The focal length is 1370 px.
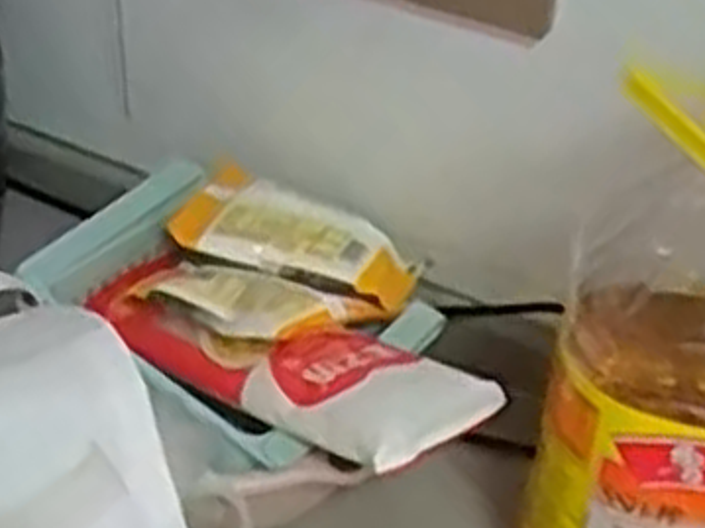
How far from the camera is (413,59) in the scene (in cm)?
83.4

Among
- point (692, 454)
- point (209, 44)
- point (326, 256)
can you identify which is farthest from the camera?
point (209, 44)

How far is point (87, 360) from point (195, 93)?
1.061ft

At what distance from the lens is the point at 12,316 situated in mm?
714

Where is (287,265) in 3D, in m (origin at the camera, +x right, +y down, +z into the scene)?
(-0.039, 0.001, 0.821)

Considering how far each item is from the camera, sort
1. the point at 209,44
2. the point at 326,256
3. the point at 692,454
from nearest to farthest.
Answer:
the point at 692,454, the point at 326,256, the point at 209,44

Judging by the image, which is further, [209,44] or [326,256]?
[209,44]

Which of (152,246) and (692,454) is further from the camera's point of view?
(152,246)

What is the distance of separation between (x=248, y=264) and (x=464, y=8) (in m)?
0.191

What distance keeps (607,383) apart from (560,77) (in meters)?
0.198

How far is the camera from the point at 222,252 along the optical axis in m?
0.828

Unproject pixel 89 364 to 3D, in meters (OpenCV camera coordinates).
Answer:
(-0.129, 0.049, 0.665)

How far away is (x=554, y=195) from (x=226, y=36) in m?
0.249

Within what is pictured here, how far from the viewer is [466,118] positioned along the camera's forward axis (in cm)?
83.1

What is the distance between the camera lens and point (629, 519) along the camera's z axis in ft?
2.229

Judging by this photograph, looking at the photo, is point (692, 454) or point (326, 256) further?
point (326, 256)

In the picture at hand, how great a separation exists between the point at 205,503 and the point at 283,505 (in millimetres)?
102

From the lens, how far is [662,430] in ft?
2.113

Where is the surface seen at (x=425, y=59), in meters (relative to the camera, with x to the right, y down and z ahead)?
(0.042, -0.120, 0.827)

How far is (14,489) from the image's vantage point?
2.018 feet

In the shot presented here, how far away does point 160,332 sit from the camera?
31.05 inches

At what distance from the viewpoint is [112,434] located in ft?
2.135

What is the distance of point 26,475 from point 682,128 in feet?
1.068
